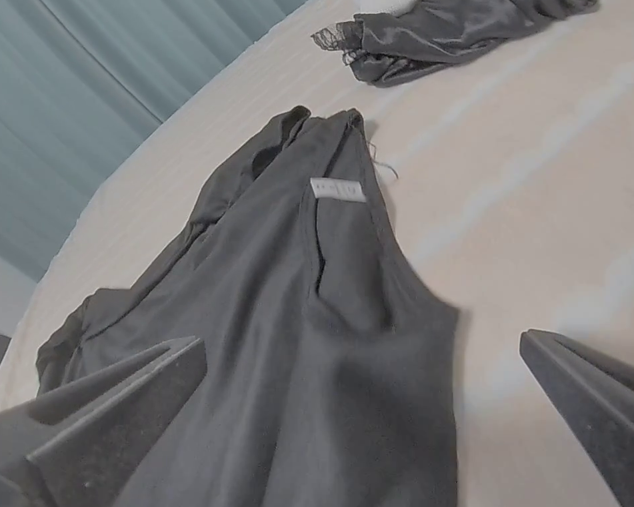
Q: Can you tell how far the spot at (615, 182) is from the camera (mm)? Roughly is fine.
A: ~115 mm
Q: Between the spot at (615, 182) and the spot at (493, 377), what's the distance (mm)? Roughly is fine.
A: ~98 mm
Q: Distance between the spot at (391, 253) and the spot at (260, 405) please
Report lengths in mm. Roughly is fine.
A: ~105 mm
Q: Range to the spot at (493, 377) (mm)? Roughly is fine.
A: ~120 mm
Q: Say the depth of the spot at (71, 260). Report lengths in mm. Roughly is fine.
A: ~821 mm
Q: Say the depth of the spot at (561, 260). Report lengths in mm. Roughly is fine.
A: ~121 mm
